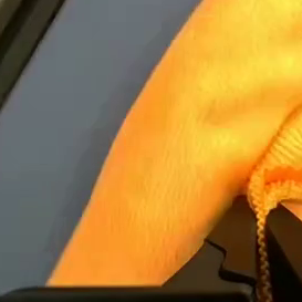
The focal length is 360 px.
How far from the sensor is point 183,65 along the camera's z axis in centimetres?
12.1

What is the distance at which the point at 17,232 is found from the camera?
0.136 m

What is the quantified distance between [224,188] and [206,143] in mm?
15

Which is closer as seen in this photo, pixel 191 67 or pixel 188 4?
pixel 191 67

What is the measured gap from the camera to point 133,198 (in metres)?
0.113

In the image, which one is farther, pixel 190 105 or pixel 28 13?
pixel 28 13

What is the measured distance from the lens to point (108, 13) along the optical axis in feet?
0.552

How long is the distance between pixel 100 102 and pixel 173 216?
6.6cm

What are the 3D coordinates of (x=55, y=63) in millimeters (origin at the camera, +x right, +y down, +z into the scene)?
(-38, -36, 158)

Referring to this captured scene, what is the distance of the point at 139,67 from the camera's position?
161mm

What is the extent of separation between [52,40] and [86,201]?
7.1 centimetres

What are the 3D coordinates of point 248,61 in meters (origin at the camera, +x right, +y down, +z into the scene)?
(0.032, -0.030, 0.116)

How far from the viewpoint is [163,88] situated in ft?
0.400

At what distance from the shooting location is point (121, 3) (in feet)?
0.560

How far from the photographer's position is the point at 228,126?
11.3 centimetres

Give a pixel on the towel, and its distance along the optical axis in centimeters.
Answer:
[270, 141], 11.6 centimeters

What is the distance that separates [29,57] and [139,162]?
0.244ft

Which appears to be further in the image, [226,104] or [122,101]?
[122,101]
